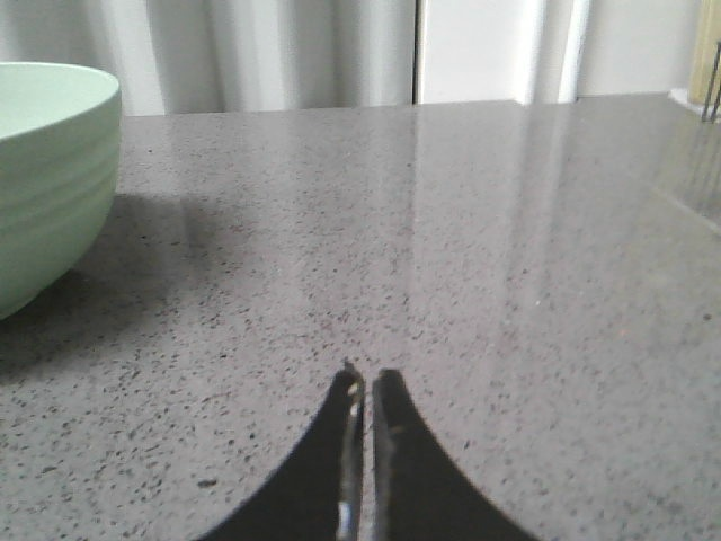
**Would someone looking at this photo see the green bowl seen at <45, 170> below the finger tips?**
no

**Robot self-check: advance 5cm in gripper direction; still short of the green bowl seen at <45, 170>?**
yes

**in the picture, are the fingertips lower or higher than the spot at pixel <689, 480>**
higher

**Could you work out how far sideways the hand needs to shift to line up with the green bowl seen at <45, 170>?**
left by 0.121m

